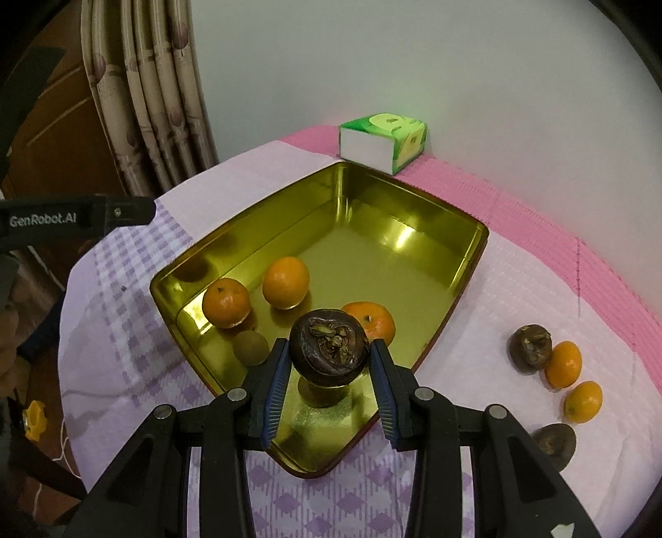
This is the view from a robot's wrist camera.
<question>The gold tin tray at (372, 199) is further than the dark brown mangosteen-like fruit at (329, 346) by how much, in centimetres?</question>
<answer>16.4 centimeters</answer>
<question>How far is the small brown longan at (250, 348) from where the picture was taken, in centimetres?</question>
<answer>16.5 centimeters</answer>
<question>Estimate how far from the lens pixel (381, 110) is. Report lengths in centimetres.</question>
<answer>39.0 centimeters</answer>
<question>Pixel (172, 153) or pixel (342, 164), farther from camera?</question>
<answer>Pixel (172, 153)</answer>
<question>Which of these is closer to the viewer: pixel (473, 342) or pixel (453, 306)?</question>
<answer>Pixel (453, 306)</answer>
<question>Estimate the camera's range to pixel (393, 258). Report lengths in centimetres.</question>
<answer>23.2 centimeters</answer>
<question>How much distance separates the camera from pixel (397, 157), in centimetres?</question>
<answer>31.6 centimeters</answer>
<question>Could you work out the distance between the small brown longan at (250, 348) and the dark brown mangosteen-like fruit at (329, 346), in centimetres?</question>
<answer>8.1 centimeters</answer>
